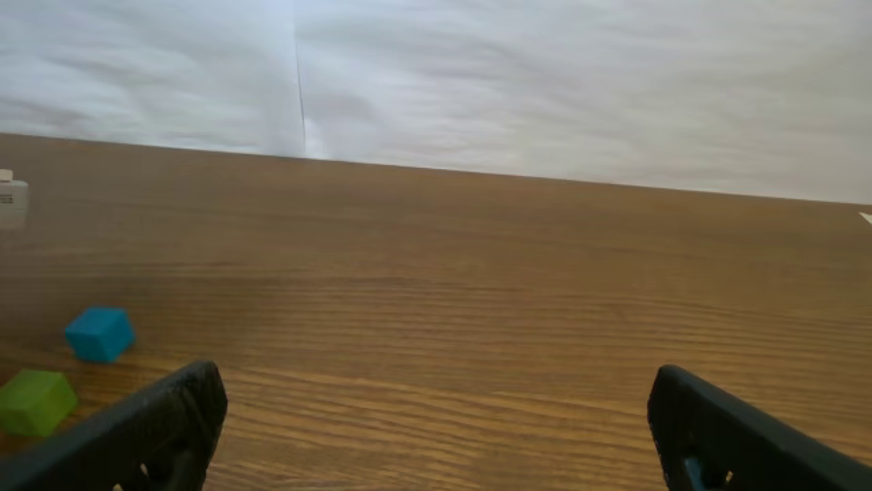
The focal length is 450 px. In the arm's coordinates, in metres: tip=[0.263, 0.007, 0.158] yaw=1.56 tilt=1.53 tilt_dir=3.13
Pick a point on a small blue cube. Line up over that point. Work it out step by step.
Small blue cube: at (100, 334)
Going straight down, the gripper lands: below the picture
Error right in the picture ≈ -0.227 m
Error up in the picture ≈ 0.158 m
Picture right, in the arm's axes = (cos(yaw), sin(yaw)) = (cos(1.56), sin(1.56)) = (0.011, 1.000)
Picture up, in the arm's axes = (-sin(yaw), cos(yaw)) = (-1.000, 0.011)
Move = error right × picture right + error up × picture up = -0.227 × (0.011, 1.000) + 0.158 × (-1.000, 0.011) = (-0.160, -0.225) m
Target = tip + move = (0.263, 0.007) + (-0.160, -0.225) = (0.103, -0.218) m
Distance to move = √((-0.160)² + (-0.225)²) = 0.276 m
Already lined up (within 0.02 m)? 0.276 ≥ 0.02, so no
